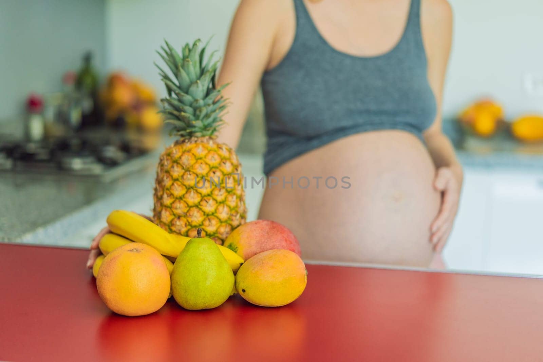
the orange near (133, 280) compared to the pineapple, nearer ... The orange
the surface at (223, 183) compared to the surface at (386, 210), nearer ... The surface at (223, 183)
measured distance the pineapple near (195, 153) to the orange near (133, 280) ... 23.3 cm
the green pear z-depth ... 104.1 cm
direct distance the green pear near (201, 275)–the bunch of bananas near (149, 237) ... 13.3 cm
depth reading for the bunch of bananas ... 114.0 cm
the surface at (223, 183) to the surface at (386, 210) straight line ... 47.3 cm
estimated depth of the surface at (432, 298) ... 114.3 cm
